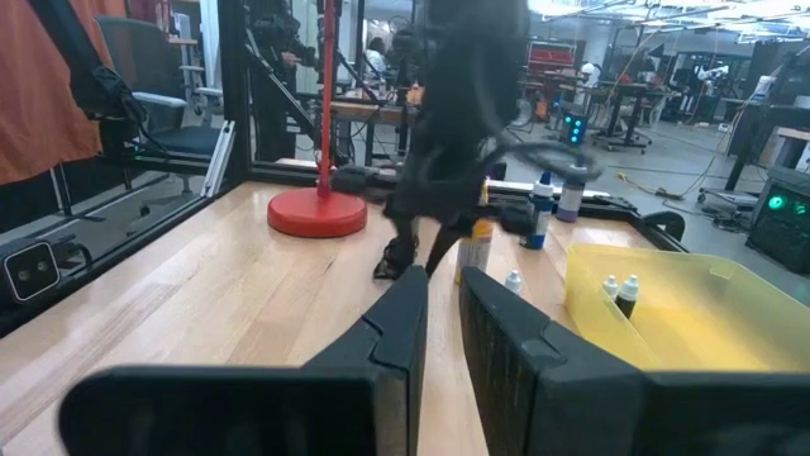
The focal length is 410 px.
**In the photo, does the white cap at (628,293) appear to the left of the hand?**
no

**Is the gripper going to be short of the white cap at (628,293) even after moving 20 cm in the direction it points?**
yes

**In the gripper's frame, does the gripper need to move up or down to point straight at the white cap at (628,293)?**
down

